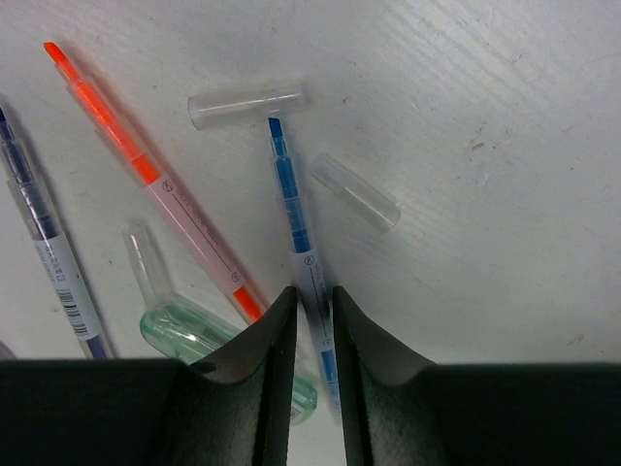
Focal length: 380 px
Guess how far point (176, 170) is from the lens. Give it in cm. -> 12.5 cm
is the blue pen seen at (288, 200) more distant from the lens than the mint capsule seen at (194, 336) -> no
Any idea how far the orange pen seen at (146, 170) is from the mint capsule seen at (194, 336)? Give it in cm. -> 7.0 cm
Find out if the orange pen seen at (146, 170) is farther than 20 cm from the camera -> no
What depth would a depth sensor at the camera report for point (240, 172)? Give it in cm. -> 12.5 cm
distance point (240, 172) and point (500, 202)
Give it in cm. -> 8.8 cm
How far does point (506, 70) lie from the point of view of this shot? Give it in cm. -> 10.7 cm
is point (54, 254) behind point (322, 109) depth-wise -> yes
